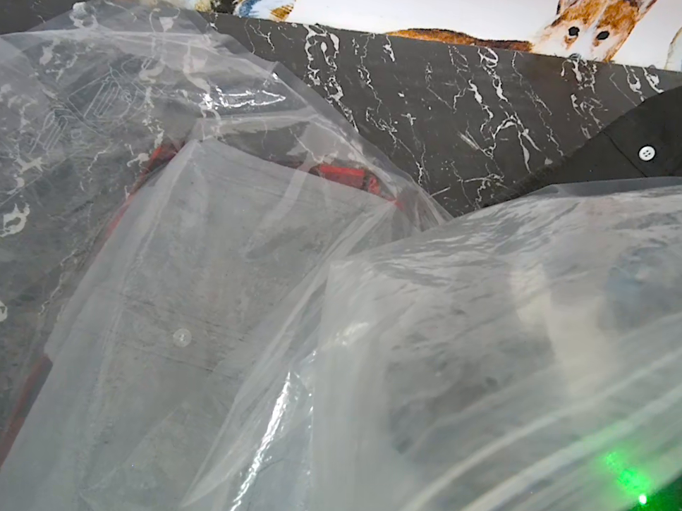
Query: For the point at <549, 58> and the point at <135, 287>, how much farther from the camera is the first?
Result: 302 millimeters.
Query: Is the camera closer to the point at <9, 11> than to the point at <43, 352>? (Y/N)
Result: N.
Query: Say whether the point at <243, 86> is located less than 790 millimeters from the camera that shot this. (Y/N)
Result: Y.
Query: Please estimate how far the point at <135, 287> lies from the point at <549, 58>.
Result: 566 millimeters.
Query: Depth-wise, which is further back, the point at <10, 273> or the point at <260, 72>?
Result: The point at <260, 72>.
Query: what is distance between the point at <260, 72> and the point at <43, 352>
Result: 310 millimeters.
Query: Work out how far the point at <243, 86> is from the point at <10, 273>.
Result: 253 millimeters.
